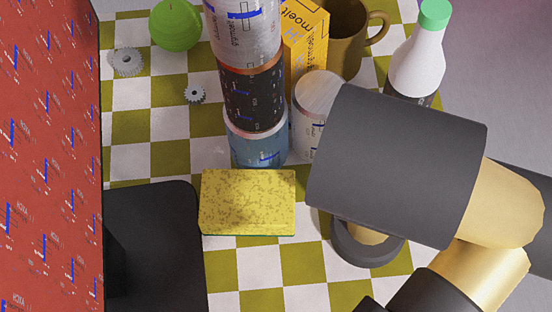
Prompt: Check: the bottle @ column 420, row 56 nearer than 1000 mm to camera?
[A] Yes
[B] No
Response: [A]

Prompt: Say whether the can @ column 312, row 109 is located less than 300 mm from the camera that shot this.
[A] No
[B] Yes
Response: [A]

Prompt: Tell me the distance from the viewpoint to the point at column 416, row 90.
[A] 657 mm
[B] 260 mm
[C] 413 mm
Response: [A]

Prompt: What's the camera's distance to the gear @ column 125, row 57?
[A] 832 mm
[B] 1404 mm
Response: [A]

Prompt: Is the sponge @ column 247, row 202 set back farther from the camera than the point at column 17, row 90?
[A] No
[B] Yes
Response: [B]

